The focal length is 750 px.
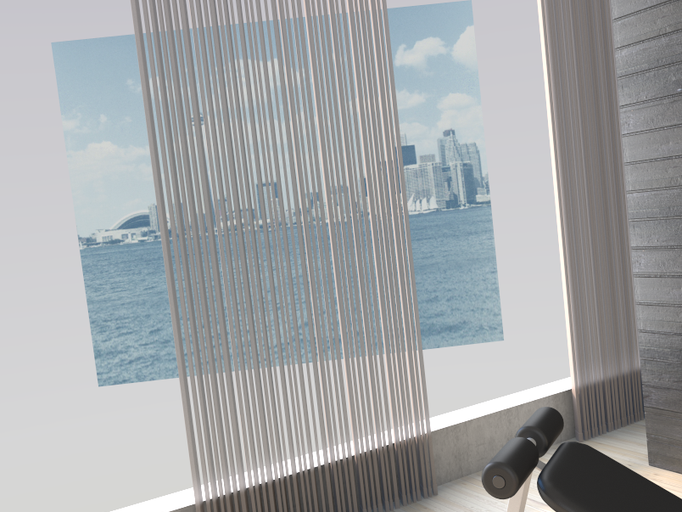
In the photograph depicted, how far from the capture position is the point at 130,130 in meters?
32.3

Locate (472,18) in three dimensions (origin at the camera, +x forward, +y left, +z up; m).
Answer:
(32.08, -5.59, 10.11)

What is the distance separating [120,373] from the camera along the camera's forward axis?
108ft

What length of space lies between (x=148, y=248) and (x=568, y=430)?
3021 cm

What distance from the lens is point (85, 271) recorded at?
107 feet

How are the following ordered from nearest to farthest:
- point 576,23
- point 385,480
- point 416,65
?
point 385,480, point 576,23, point 416,65

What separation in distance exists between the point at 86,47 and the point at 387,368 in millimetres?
32181

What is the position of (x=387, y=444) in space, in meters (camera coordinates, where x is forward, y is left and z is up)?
(3.34, -0.21, -0.84)

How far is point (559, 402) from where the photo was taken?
3867 millimetres

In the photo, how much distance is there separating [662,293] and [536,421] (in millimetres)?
1721

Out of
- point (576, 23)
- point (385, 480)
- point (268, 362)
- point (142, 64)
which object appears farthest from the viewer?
point (576, 23)

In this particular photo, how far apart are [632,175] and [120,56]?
104 feet

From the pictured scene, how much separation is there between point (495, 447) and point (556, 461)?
2.03 m

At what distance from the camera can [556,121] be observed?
12.4ft

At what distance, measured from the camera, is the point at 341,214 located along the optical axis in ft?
10.3

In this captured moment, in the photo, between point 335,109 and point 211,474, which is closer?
point 211,474

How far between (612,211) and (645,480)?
2.44 metres

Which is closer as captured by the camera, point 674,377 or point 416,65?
point 674,377

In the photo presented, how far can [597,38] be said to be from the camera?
391cm

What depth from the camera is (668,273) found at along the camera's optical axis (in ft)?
10.5

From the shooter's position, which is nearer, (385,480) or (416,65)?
(385,480)

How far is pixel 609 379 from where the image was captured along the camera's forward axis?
397cm

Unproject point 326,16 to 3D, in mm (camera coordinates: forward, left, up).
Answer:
(3109, 60, 980)
